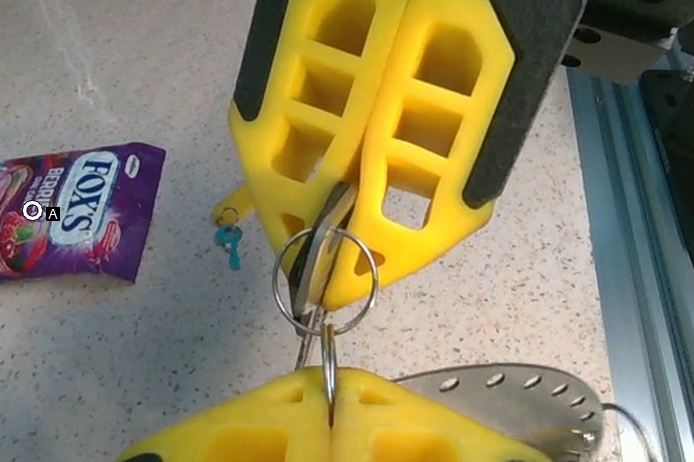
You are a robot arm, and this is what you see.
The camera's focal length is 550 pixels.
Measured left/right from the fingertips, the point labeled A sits 205 millimeters to the left.
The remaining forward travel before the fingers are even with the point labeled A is 254 millimeters.
